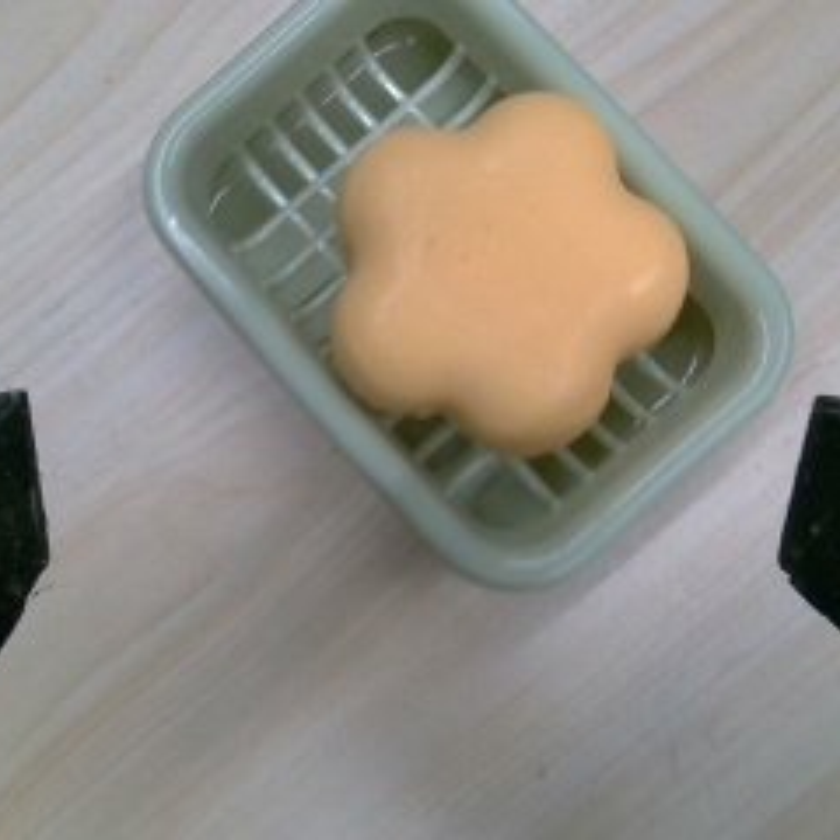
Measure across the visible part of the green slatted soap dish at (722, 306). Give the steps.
Actual span ~ 8.3 cm
Edges: (306, 406), (624, 115)
Span in the image = sqrt((624 - 306)**2 + (406 - 115)**2) = 431 px
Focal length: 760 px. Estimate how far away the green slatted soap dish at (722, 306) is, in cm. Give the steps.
Depth = focal length * actual span / span in the image = 760 * 8.3 / 431 = 14.6 cm
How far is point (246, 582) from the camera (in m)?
0.180
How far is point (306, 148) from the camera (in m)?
0.166
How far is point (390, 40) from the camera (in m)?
0.166
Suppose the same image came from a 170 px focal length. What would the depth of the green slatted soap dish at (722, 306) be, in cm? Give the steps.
Depth = focal length * actual span / span in the image = 170 * 8.3 / 431 = 3.3 cm
